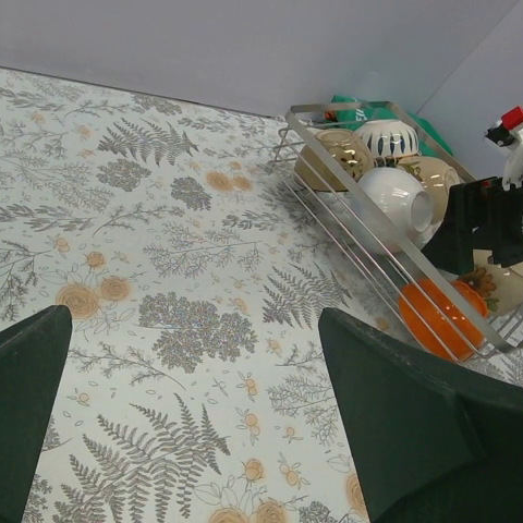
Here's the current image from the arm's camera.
### How much approach distance remains between the fingertips and the rack seen at <501, 340>? No need to be exact.
0.14 metres

### How far must the arm move sideways so the gripper is aligned with the rack seen at <501, 340>? No need to be exact.
0.32 metres to the right

